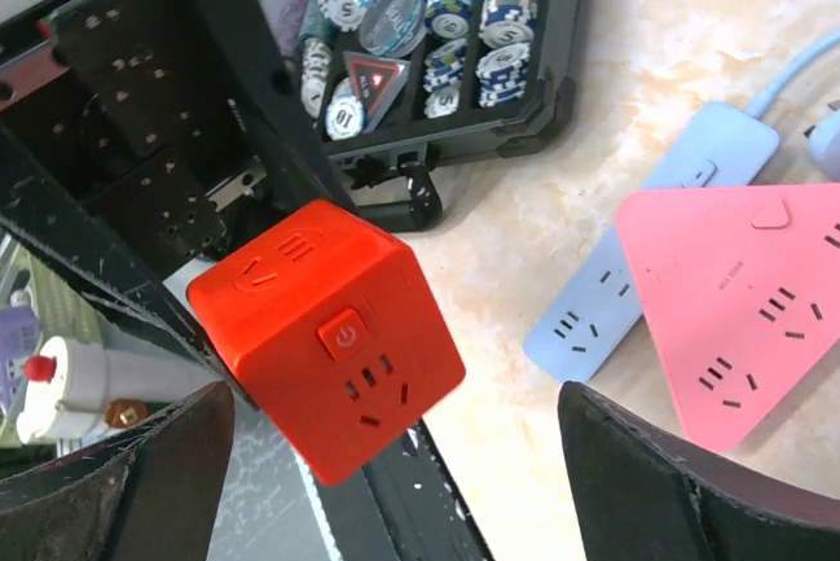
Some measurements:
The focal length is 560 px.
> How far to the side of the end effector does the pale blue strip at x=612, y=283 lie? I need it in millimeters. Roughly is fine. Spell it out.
Right: one hundred seventeen millimetres.
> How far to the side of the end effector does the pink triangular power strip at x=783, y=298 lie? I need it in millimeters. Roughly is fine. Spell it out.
Right: one hundred seventy-five millimetres.
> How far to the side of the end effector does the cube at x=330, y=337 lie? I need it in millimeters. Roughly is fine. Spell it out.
Left: eighteen millimetres.
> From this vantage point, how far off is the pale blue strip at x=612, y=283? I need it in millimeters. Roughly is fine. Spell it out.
Three hundred sixteen millimetres.
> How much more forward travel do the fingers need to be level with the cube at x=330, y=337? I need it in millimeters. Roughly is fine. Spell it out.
Eleven millimetres.
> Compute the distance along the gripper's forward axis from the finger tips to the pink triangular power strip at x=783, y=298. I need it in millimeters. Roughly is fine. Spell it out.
Ninety millimetres.
